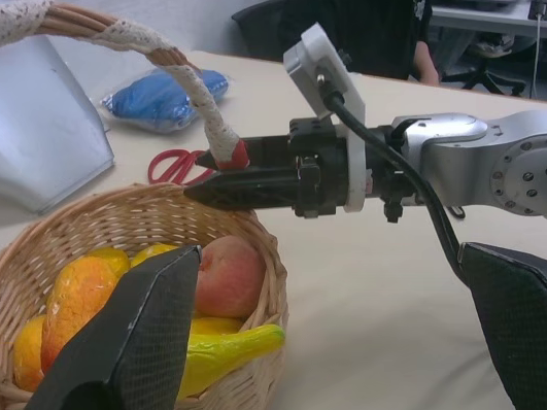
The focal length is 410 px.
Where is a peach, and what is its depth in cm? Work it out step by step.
Position in the image: (231, 272)
Edge pixels: (224, 316), (237, 237)
Apparent span = sqrt((237 - 224)^2 + (316 - 237)^2) = 80 px
Actual span ≈ 5.9 cm
Distance from the camera = focal length * actual span / apparent span = 410 * 5.9 / 80 = 30.2 cm
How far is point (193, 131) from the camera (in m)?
0.64
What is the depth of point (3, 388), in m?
0.21
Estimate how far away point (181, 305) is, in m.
0.09
